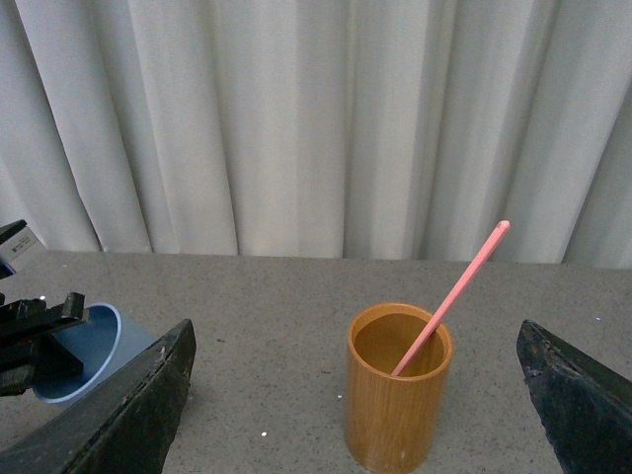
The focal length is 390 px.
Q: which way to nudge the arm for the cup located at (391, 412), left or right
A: right
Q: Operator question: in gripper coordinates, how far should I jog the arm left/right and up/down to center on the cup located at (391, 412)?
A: 4.9 cm to the right, then 19.1 cm down
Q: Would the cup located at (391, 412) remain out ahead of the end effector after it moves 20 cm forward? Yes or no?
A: no
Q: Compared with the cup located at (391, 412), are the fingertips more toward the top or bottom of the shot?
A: top
